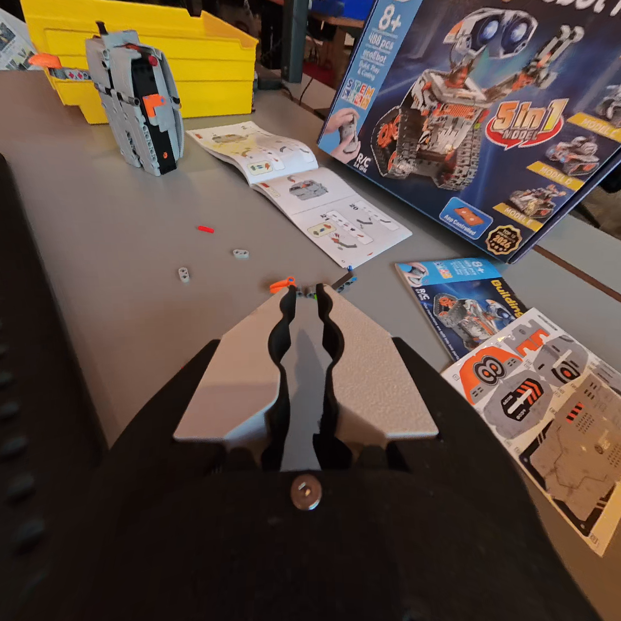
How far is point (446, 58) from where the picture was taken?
It's 285 millimeters away.
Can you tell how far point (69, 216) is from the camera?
Roughly 265 millimeters from the viewpoint.
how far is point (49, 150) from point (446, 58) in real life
Roughly 486 millimeters.
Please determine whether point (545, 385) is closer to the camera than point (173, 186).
yes
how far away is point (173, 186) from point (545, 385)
Around 445 millimeters.
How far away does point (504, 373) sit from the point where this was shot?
Maybe 227 millimeters.
